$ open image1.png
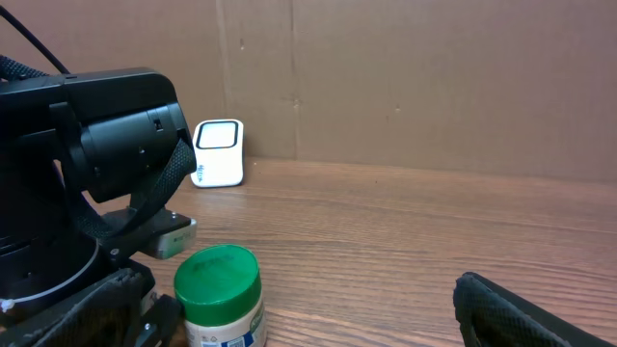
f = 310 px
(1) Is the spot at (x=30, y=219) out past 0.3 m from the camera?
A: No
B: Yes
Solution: A
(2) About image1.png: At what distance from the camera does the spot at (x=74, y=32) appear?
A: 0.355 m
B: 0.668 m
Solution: B
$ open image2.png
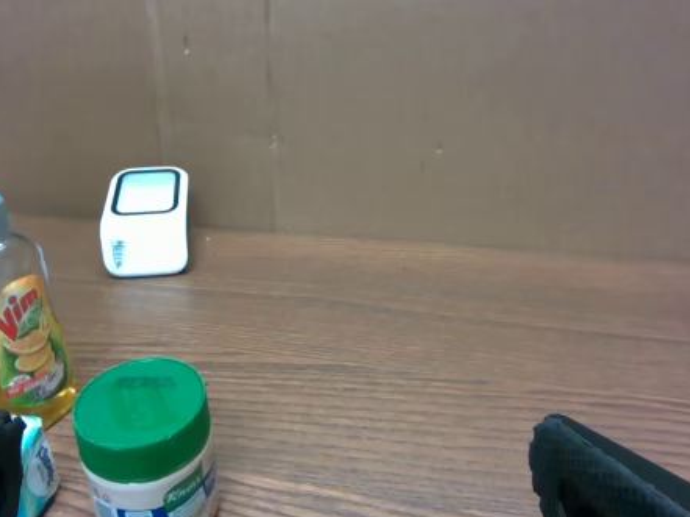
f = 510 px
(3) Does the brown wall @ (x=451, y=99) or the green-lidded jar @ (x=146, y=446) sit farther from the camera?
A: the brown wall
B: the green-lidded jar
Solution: A
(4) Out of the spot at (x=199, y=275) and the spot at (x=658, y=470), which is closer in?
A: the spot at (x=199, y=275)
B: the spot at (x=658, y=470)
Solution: B
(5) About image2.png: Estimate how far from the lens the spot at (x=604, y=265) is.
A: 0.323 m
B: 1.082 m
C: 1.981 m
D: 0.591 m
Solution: D
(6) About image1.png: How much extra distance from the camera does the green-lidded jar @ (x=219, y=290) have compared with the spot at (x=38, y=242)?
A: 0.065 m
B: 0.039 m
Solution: A
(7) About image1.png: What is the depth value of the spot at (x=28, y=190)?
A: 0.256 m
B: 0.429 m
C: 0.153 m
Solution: C
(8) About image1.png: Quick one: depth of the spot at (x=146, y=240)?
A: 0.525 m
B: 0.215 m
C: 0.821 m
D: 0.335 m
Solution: B
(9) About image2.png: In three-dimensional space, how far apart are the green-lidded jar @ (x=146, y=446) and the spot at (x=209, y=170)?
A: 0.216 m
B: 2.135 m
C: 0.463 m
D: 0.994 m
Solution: C
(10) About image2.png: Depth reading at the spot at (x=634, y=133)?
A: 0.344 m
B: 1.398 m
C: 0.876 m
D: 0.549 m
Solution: D
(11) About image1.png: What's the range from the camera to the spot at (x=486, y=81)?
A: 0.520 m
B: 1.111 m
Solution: A
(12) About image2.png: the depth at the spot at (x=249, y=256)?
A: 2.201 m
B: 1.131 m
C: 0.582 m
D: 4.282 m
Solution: C
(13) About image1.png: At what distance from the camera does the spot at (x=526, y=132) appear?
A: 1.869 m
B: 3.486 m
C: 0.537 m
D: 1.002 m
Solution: C
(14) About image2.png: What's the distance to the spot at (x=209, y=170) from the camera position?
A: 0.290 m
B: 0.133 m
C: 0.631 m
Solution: C
